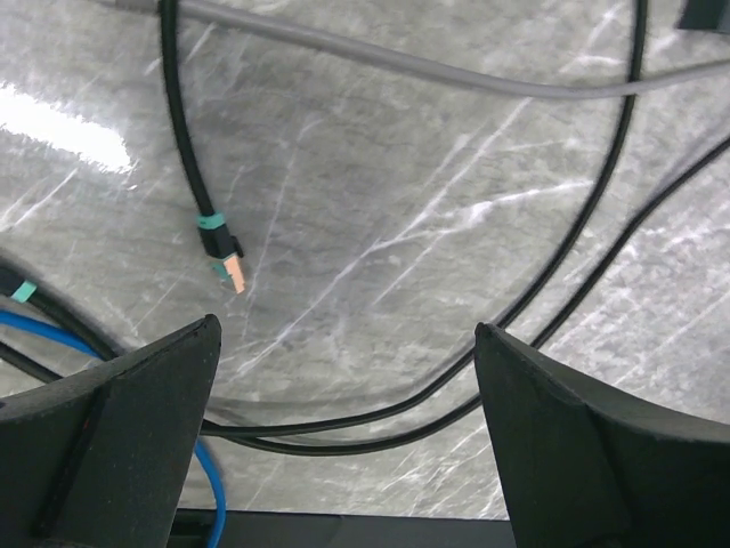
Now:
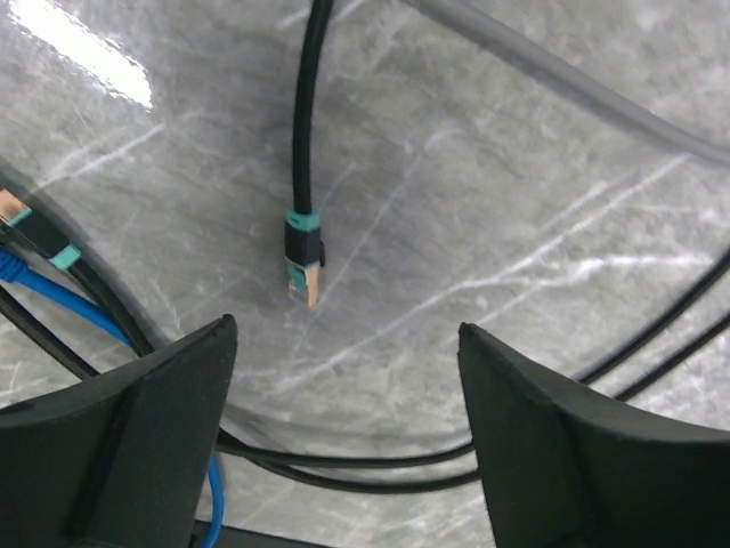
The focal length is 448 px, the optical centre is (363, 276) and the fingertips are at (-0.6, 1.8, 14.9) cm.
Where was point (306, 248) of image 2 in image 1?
[219, 243]
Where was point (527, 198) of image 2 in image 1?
[402, 162]
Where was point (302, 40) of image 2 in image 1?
[164, 79]
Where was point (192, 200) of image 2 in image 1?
[117, 225]
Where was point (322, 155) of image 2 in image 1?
[213, 166]
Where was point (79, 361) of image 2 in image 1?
[58, 377]
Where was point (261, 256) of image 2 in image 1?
[189, 259]
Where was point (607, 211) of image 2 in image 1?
[478, 159]
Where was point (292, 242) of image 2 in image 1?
[208, 241]
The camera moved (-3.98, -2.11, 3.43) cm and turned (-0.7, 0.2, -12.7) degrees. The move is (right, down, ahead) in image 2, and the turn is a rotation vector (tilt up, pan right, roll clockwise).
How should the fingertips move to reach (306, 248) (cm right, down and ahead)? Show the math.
Same point in image 1: (219, 243)
Lens distortion: small
Without the rotation = (219, 243) rotated by (0.7, -0.2, 12.7) degrees = (228, 206)
Shift in x = 228 − 306 = -78 px
Pixels from centre = 228 − 363 = -135 px
Depth = (focal length × move right − pixels from centre × move ahead) / shift = (448 × (-3.98) − (-135) × 3.43) / (-78) = (-1783.04 − (-463.05)) / (-78) = -1319.99 / (-78) = 16.9 cm
Right of the camera = (x − centre x) × depth / focal length = (306 − 363) × 16.9 / 448 = -2.2 cm
Down from the camera = (y − centre y) × depth / focal length = (248 − 276) × 16.9 / 448 = -1.1 cm
From the fingertips = (right, down, depth) − fingertips = (-2.2, -1.1, 16.9) − (-0.6, 1.8, 14.9) = (-1.6, -2.9, 2.0) cm
Between the fingers? no
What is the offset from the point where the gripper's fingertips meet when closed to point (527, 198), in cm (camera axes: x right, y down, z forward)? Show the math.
Same point in image 1: (402, 162)
Lens distortion: small
Without the rotation = (402, 162) rotated by (0.7, -0.2, 12.7) degrees = (425, 167)
Shift in x = 425 − 527 = -102 px
Pixels from centre = 425 − 363 = 62 px
Depth = (focal length × move right − pixels from centre × move ahead) / shift = (448 × (-3.98) − 62 × 3.43) / (-102) = (-1783.04 − 212.66) / (-102) = -1995.7 / (-102) = 19.6 cm
Right of the camera = (x − centre x) × depth / focal length = (527 − 363) × 19.6 / 448 = 7.2 cm
Down from the camera = (y − centre y) × depth / focal length = (198 − 276) × 19.6 / 448 = -3.4 cm
From the fingertips = (right, down, depth) − fingertips = (7.2, -3.4, 19.6) − (-0.6, 1.8, 14.9) = (7.8, -5.2, 4.7) cm
Between the fingers? no
